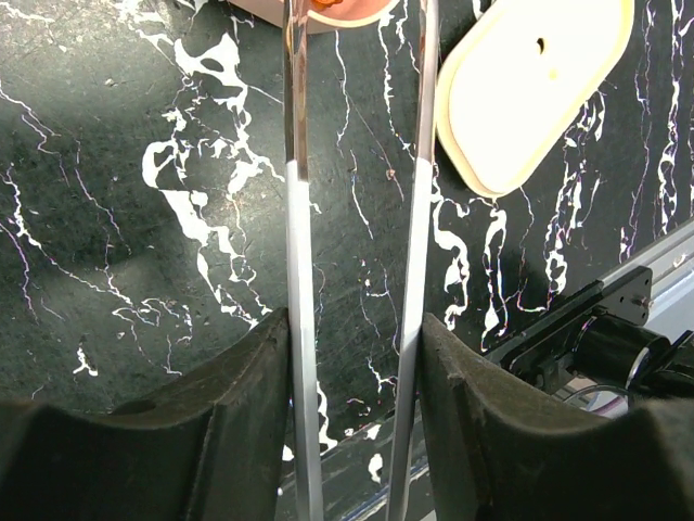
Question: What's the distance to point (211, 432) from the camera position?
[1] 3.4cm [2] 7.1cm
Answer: 2

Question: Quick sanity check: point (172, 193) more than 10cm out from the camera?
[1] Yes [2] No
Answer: 1

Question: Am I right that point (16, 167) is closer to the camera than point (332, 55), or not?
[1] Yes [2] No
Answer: 1

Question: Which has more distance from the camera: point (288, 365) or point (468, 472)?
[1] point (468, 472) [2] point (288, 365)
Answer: 2

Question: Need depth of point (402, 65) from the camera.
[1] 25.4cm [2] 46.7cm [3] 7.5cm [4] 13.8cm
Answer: 1

